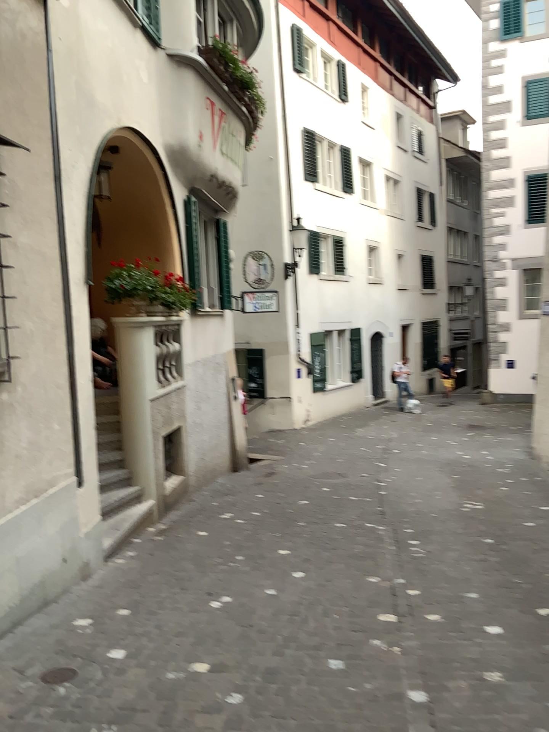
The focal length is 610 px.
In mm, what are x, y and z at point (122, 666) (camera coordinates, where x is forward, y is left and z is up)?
(3287, 821, -1626)

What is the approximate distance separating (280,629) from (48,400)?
7.31 feet

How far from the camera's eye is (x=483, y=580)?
4.58 m

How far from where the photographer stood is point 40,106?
4203mm

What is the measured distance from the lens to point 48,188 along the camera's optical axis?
4.28m

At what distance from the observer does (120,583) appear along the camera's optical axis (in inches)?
179

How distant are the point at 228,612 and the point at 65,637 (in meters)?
1.02

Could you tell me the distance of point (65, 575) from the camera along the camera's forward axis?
4.48m

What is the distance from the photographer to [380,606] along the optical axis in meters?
4.16

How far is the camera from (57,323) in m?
4.52

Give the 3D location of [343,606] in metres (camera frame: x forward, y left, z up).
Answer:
(4.16, -0.46, -1.65)

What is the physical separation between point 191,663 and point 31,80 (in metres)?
3.82

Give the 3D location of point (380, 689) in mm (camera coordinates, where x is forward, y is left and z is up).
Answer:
(3057, -523, -1627)

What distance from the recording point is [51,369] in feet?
14.5

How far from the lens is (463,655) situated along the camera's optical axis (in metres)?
3.42
